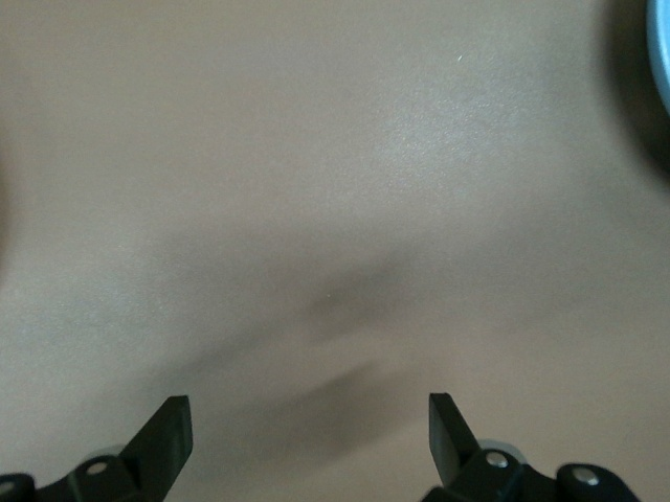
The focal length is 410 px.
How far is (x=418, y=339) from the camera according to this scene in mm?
213

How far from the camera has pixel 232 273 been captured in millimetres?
211

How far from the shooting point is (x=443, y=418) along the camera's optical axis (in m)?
0.128

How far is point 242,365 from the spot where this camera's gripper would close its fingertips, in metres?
0.066

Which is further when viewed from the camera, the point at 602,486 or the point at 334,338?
the point at 334,338

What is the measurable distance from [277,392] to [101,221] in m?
0.129

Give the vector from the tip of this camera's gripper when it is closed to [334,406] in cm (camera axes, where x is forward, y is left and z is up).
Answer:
(5.4, -0.9, -2.3)

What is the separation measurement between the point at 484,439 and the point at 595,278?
0.104m

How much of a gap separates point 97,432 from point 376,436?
0.154 m

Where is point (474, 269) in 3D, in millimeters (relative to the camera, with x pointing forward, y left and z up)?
(209, -71, -9)

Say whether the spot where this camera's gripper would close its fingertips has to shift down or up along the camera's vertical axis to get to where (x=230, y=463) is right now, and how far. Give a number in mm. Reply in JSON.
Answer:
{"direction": "down", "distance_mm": 57}

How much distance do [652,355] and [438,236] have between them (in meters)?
0.131

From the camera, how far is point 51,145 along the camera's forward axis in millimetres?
204

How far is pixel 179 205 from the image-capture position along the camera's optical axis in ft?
0.680

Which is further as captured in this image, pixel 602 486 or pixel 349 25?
pixel 349 25

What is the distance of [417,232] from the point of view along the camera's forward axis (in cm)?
20.7

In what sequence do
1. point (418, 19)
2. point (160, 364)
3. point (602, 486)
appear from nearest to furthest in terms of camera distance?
point (602, 486) → point (418, 19) → point (160, 364)

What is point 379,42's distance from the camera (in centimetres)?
19.8

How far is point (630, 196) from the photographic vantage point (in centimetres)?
20.3

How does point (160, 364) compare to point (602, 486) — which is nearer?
point (602, 486)

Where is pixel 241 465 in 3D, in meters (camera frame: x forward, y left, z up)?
(0.223, 0.053, -0.118)

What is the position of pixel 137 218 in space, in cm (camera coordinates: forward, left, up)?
(20.8, 10.3, 1.8)

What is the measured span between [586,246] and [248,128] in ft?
0.600

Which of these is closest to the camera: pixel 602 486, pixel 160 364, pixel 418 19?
pixel 602 486

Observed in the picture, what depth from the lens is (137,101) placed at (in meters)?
0.202

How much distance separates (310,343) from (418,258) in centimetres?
7.2

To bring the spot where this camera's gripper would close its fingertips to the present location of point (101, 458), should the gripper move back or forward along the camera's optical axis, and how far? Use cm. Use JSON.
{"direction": "back", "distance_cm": 5.8}
